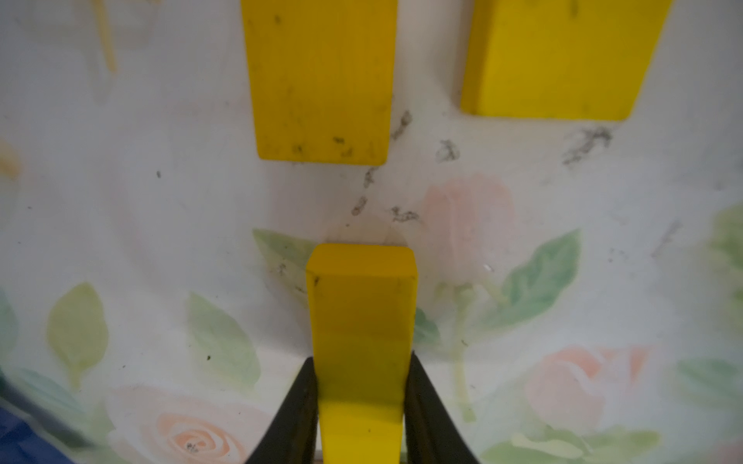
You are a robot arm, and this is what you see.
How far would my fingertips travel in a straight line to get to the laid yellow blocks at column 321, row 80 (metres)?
approximately 0.089 metres
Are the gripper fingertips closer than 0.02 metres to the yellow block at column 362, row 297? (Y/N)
N
